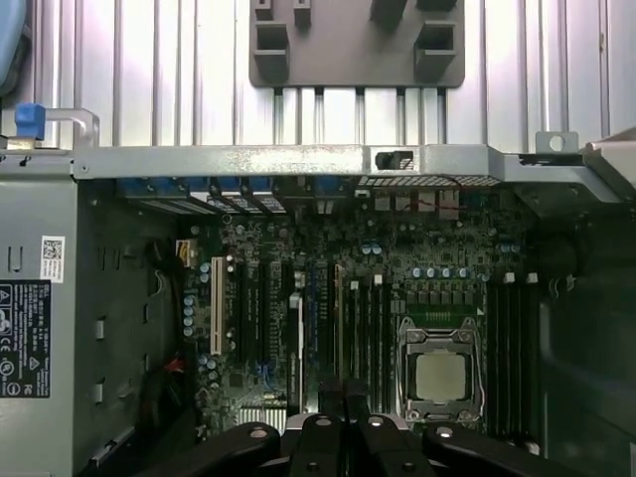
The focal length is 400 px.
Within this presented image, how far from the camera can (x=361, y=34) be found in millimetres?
376

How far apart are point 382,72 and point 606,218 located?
22.8 cm

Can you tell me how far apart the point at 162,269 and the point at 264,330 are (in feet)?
0.349

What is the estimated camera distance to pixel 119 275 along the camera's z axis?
261 mm

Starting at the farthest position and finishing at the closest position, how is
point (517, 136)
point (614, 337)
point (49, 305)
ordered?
point (517, 136), point (614, 337), point (49, 305)

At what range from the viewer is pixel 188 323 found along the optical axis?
34.8 cm

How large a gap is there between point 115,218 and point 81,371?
0.095 meters

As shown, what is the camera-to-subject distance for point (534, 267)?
0.355m

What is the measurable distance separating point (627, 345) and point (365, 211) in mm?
211

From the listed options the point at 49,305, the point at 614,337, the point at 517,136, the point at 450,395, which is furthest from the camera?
the point at 517,136

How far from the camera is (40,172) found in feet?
0.690

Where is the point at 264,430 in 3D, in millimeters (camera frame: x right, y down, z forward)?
(-14, 51, 107)

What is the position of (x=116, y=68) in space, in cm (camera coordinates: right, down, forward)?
(-19.7, -17.4, 38.5)

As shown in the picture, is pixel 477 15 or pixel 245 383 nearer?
pixel 245 383

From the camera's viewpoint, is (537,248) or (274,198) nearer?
(274,198)

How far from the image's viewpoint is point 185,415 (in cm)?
31.4

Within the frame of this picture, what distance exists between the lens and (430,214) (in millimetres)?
349

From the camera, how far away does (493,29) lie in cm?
38.2

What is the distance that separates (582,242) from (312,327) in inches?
8.92

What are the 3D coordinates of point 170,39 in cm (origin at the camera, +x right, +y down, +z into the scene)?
(-14.4, -20.3, 38.6)

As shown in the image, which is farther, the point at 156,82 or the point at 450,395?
the point at 156,82

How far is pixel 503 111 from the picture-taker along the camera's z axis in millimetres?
379

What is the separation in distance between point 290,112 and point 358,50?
0.088 meters
